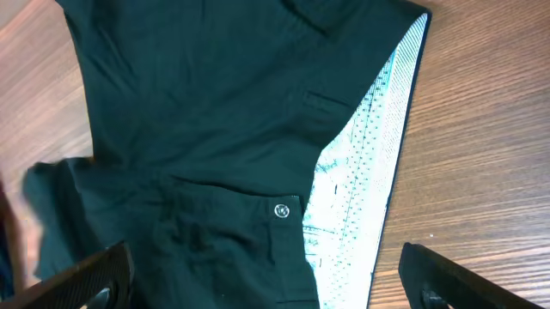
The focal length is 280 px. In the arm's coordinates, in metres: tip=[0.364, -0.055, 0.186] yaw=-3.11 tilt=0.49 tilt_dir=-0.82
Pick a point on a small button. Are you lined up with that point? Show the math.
Small button: at (282, 210)
Spot straight below the gripper: (338, 177)
Error right in the picture ≈ -0.057 m
Error up in the picture ≈ -0.039 m
Picture right, in the arm's axes = (cos(yaw), sin(yaw)) = (cos(-3.11), sin(-3.11)) = (-1.000, -0.032)
Picture up, in the arm's axes = (-sin(yaw), cos(yaw)) = (0.032, -1.000)
Move = error right × picture right + error up × picture up = -0.057 × (-1.000, -0.032) + (-0.039) × (0.032, -1.000) = (0.056, 0.041) m
New position = tip + move = (0.364, -0.055) + (0.056, 0.041) = (0.420, -0.014) m
Length of the move = √(0.056² + 0.041²) = 0.069 m
Lined up (within 0.02 m)? 0.069 ≥ 0.02, so no
